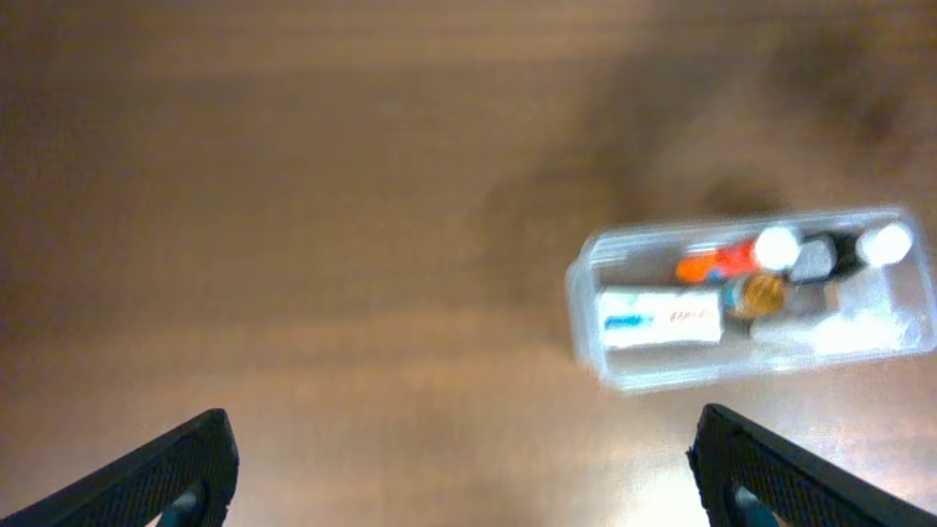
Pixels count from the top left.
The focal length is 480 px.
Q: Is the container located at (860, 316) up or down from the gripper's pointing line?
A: Down
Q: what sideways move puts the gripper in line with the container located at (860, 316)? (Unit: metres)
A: Right 0.329 m
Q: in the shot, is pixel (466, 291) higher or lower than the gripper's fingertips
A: Higher
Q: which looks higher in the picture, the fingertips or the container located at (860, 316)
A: The container located at (860, 316)
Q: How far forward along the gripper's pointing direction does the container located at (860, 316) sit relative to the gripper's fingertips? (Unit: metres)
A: Around 0.268 m
